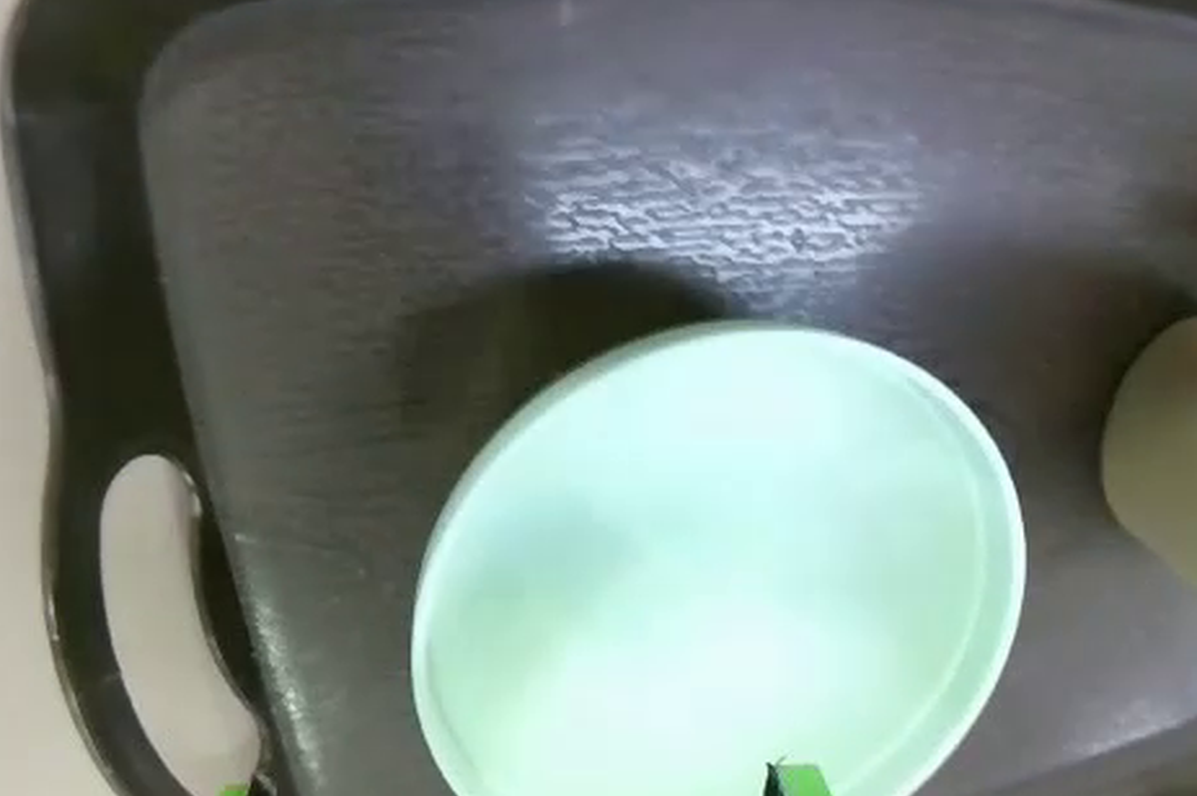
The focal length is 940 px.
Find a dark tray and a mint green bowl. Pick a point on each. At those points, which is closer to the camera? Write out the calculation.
Dark tray: at (363, 166), depth ≈ 16.7 cm
Mint green bowl: at (730, 554), depth ≈ 19.2 cm
Compare the depths: 16.7 < 19.2
Closer: dark tray
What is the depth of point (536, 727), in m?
0.182
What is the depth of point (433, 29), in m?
0.158
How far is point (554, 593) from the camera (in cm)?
18.5
